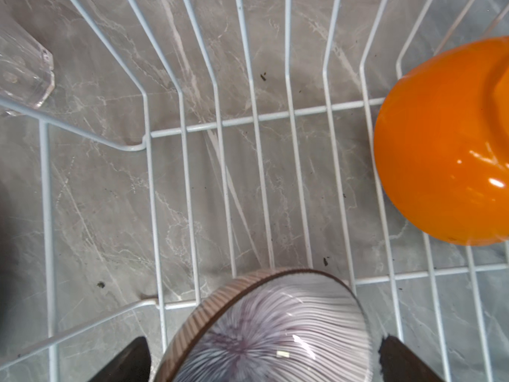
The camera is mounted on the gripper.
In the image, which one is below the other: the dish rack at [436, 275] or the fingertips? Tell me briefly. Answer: The fingertips appear below the dish rack at [436, 275] in the image.
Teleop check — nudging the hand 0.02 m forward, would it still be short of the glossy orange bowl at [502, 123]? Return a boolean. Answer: True
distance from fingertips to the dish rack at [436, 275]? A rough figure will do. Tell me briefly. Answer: Roughly 0.15 m.
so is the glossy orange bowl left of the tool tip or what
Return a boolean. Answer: False
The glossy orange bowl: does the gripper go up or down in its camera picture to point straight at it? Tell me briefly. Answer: That's a move up.
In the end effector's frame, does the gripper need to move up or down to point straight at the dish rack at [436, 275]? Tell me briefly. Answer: It's down.
